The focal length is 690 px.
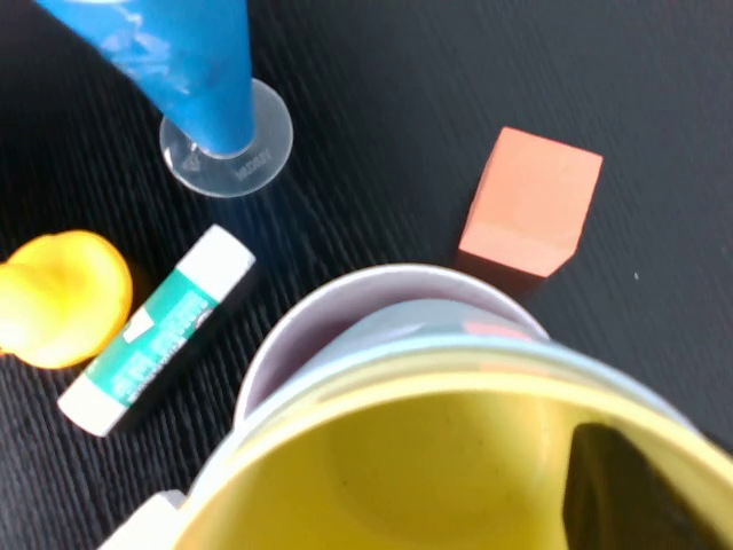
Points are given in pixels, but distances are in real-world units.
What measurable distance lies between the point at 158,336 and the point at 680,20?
254 millimetres

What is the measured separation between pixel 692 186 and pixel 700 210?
1.1 centimetres

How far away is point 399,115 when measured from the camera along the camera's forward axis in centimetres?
29.0

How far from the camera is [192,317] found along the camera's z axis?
25.8 cm

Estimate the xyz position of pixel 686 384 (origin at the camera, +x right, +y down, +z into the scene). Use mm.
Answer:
(127, 39, 269)

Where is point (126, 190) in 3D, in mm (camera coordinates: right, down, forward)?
(-93, -37, 281)

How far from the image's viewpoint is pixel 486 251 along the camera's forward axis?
0.266 meters

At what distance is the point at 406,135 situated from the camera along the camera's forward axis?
288mm

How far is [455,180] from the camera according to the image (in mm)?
283

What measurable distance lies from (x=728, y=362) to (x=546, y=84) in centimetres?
13.3

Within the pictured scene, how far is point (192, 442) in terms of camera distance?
0.855 feet

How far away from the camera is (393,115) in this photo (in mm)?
290

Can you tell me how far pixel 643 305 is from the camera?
0.906 feet

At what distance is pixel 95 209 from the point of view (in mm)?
279

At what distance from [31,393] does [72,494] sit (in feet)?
0.135

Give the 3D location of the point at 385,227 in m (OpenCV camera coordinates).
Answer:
(0.011, -0.022, 0.278)

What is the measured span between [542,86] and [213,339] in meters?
0.171

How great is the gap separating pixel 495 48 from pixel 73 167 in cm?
18.2
